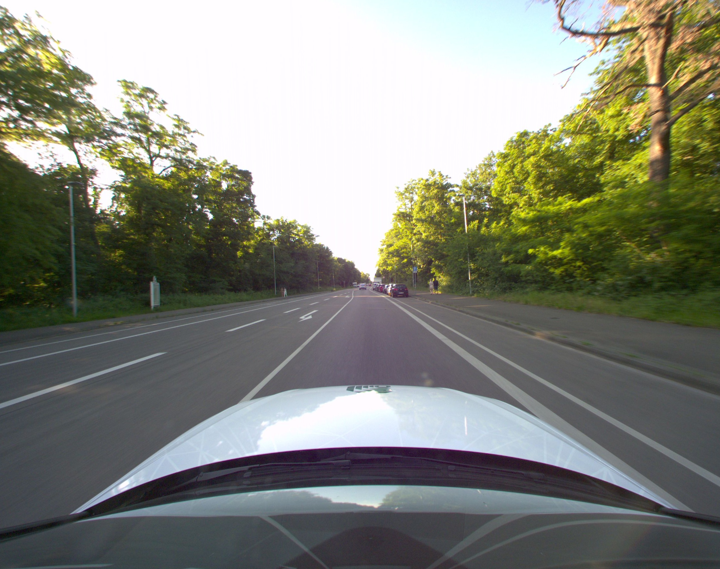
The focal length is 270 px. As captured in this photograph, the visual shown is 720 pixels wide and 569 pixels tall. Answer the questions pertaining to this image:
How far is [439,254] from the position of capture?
34606 millimetres

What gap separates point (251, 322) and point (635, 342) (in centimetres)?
1215

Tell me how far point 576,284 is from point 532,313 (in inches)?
176

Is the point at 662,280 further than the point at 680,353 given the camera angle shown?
Yes

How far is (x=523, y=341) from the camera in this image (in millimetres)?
6861

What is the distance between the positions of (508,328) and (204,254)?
3764 cm

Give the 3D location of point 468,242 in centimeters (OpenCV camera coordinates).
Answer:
(837, -327, 2183)

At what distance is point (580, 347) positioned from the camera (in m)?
6.10

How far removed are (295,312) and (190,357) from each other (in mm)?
9542

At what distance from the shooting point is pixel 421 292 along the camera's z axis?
114 feet

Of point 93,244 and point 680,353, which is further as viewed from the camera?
point 93,244

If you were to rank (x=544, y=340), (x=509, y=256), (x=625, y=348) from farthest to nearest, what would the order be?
(x=509, y=256), (x=544, y=340), (x=625, y=348)

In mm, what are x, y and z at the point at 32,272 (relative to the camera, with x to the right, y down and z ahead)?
(-17884, -560, 14471)

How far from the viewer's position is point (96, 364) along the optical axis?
229 inches

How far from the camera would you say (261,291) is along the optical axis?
45326mm

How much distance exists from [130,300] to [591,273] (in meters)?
32.5

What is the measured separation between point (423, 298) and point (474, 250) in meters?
5.72

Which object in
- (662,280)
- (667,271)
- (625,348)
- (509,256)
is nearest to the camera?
(625,348)

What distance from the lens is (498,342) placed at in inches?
267

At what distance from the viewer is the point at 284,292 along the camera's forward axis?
4632 cm

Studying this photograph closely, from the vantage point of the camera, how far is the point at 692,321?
688 centimetres

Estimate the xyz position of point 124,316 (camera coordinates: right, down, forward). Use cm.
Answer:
(-1741, 241, 1950)
